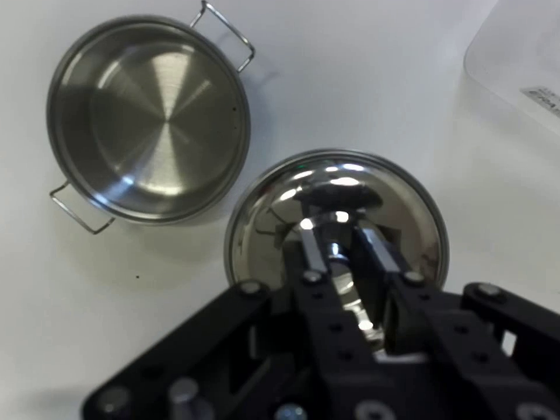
Seen from the camera, the spot at pixel [399, 230] lies at a depth of 184 mm.
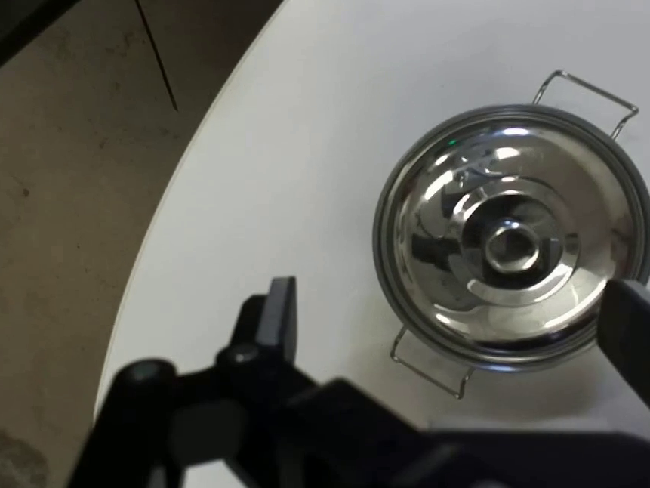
Seen from the camera, the spot at pixel [57, 304] lies at a depth of 1254 mm.
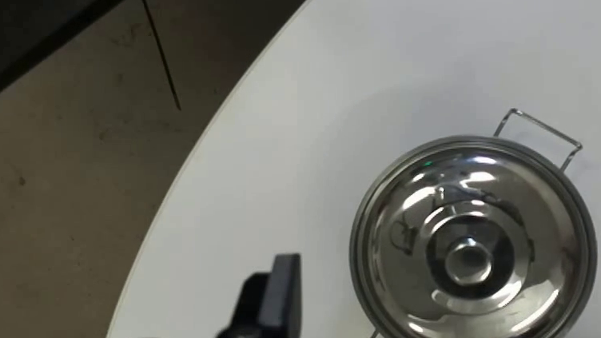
Seen from the camera, the spot at pixel [181, 117] lies at a depth of 1224 mm.
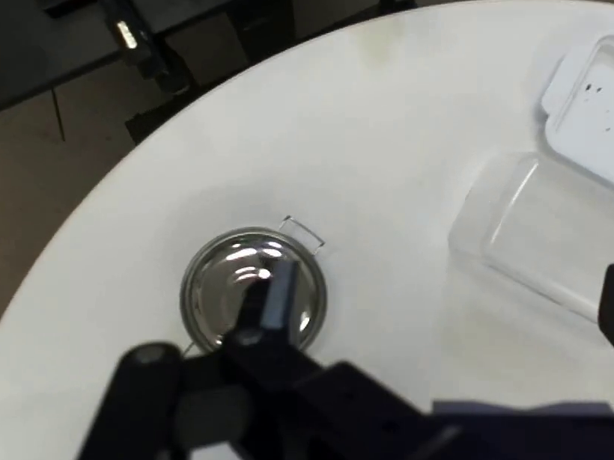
Seen from the camera, the spot at pixel [397, 259] lies at a depth of 414 mm.
